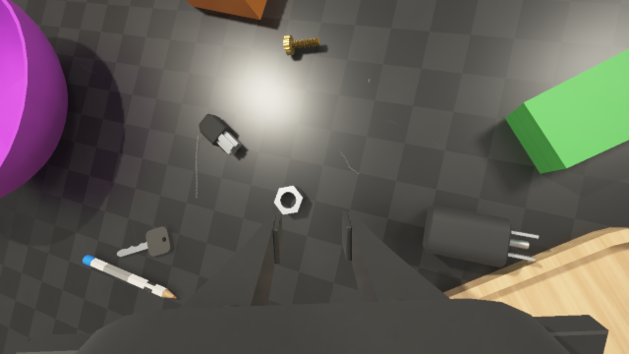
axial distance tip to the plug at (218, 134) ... 11.5 centimetres
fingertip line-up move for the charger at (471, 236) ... 8.8 centimetres to the right, 1.7 centimetres down
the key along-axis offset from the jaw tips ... 11.4 centimetres
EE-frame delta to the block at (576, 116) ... 14.0 centimetres to the right, 4.8 centimetres up, 3.3 centimetres forward
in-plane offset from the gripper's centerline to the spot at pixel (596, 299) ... 16.6 centimetres to the right, 5.7 centimetres down
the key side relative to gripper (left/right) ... left
